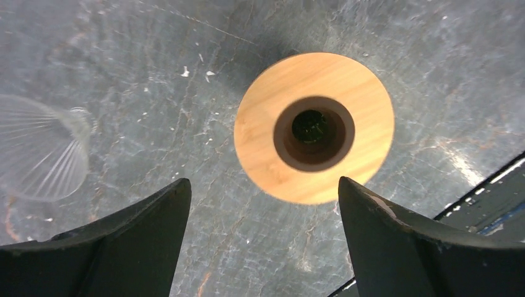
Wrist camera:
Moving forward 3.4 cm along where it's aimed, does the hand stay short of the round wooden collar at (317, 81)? Yes.
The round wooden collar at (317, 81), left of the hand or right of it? Right.
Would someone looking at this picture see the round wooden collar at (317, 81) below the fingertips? No.
